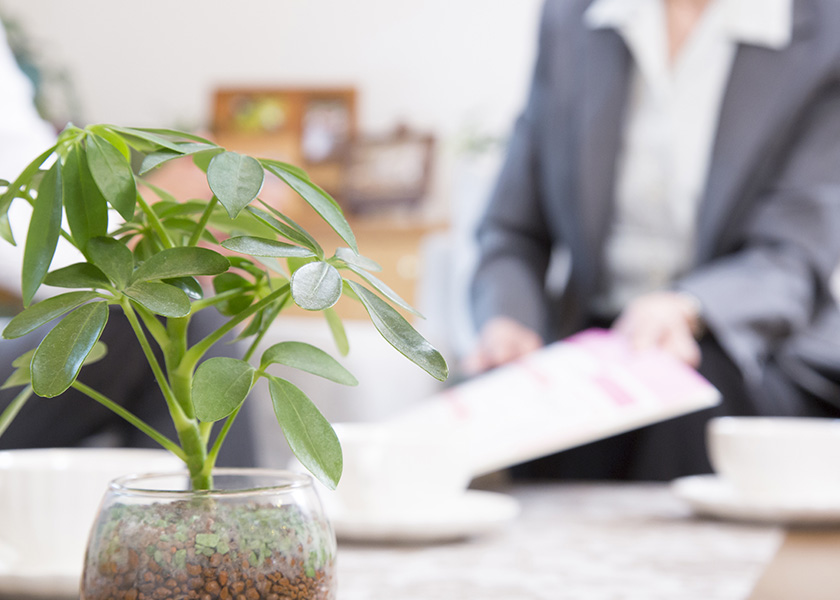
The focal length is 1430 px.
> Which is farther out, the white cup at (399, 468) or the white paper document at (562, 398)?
white paper document
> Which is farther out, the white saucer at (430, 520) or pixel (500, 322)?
pixel (500, 322)
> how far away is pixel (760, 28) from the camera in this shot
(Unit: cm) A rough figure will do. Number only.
171
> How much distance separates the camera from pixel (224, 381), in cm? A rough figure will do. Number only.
62
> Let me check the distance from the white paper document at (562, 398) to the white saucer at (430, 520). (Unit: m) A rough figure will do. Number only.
0.26
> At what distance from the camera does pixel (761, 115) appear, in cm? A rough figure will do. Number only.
172
